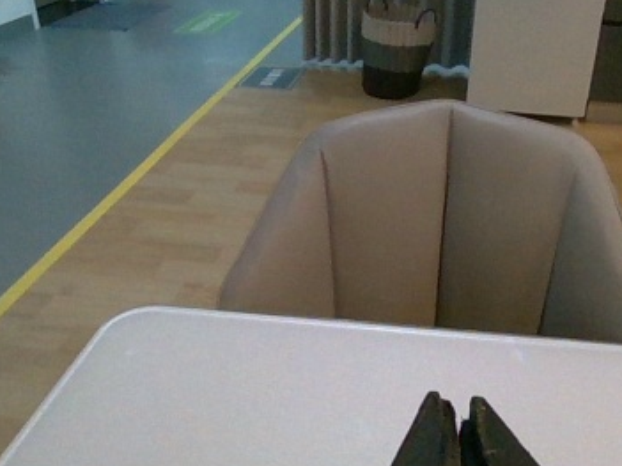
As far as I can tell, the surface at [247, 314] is 77.3 cm from the camera.
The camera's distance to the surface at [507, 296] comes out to 80.5 cm.
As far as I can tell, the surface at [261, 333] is 74.3 cm from the camera.
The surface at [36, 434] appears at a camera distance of 61.9 cm.
